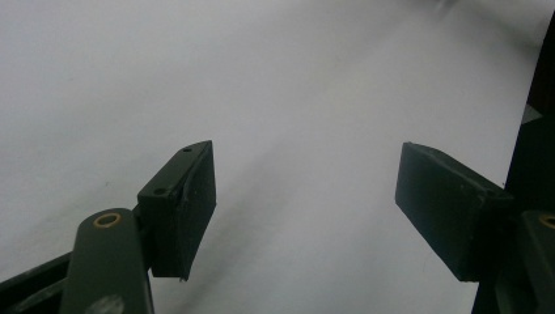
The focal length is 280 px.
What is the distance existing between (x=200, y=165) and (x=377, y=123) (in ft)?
0.49

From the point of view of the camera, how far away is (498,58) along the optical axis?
29.2 centimetres

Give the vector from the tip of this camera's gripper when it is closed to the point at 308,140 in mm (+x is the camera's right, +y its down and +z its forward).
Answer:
(9, -17, 65)

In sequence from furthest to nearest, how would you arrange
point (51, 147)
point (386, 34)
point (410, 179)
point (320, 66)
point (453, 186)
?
point (386, 34)
point (320, 66)
point (51, 147)
point (410, 179)
point (453, 186)

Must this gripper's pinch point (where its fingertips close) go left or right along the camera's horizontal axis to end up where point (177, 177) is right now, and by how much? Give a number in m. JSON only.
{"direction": "left", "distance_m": 0.037}

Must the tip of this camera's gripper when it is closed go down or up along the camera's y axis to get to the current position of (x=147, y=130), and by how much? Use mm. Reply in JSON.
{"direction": "up", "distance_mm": 21}

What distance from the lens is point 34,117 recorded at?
0.14m

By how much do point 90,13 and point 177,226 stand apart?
0.593ft

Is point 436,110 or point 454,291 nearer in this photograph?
point 454,291

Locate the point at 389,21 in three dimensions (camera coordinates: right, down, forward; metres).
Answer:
(0.108, -0.129, 0.268)

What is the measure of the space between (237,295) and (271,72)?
0.14 m

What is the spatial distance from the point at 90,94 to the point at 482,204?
179mm

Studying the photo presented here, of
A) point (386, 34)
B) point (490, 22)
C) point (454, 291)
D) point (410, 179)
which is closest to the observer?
point (410, 179)

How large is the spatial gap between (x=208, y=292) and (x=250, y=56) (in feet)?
0.49

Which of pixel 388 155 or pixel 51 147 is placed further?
pixel 388 155

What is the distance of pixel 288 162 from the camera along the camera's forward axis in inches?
6.54

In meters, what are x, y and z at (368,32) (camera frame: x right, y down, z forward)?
(0.082, -0.111, 0.251)

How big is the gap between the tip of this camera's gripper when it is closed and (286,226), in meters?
0.05

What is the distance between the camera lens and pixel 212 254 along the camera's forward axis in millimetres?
132

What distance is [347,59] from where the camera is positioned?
8.86 inches

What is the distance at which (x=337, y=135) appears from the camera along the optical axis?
186 mm

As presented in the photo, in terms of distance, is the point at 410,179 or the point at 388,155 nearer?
the point at 410,179

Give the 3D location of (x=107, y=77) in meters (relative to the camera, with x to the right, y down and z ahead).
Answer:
(-0.096, -0.045, 0.160)

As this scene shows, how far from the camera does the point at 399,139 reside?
0.656 feet

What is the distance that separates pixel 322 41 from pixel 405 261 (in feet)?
0.56

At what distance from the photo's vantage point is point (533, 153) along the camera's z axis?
0.24 metres

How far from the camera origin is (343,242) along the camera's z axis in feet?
0.50
